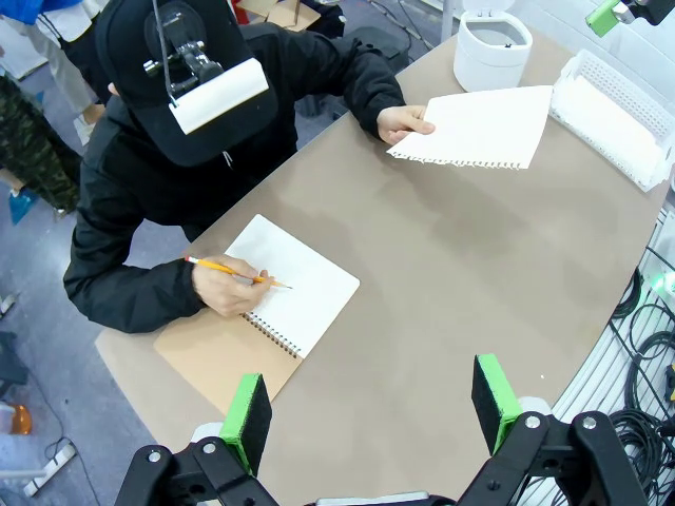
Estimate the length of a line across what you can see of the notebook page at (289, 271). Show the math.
Physical size ≈ 13.2 cm
Edges: (257, 316), (308, 247)
Size in the image = sqrt((308 - 257)^2 + (316 - 247)^2) = 86 px
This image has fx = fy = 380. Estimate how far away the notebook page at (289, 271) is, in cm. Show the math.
Depth = focal length * physical size / size in the image = 380 * 13.2 / 86 = 58.3 cm
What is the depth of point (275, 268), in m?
0.588
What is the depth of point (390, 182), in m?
0.625
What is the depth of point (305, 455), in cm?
48.6
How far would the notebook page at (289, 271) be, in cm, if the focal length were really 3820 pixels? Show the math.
Depth = focal length * physical size / size in the image = 3820 * 13.2 / 86 = 586.3 cm
